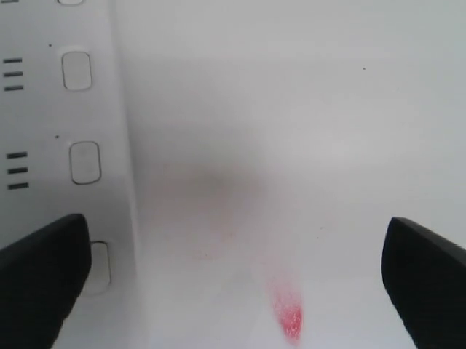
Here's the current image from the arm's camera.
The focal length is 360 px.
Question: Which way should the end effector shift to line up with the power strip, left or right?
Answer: left

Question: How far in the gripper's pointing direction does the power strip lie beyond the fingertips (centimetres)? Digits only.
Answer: 3.9

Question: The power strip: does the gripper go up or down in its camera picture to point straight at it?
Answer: up

